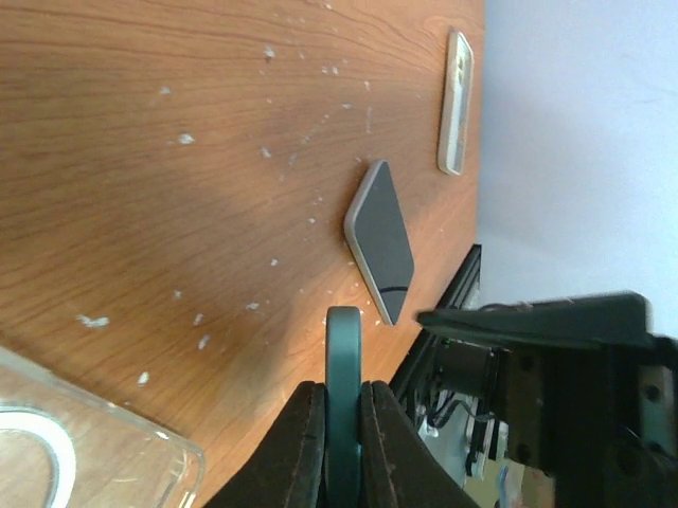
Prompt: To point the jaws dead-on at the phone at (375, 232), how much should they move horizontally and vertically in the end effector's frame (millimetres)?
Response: The in-plane displacement from the gripper axis to the phone at (375, 232) amounts to 25 mm right and 41 mm down.

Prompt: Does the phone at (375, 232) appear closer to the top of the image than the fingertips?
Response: Yes.

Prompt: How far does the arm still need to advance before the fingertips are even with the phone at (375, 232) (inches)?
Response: Depth-wise, along the approach, the phone at (375, 232) lies in front of the fingers by 8.4 in.

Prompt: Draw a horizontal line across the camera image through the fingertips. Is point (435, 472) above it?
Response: No.

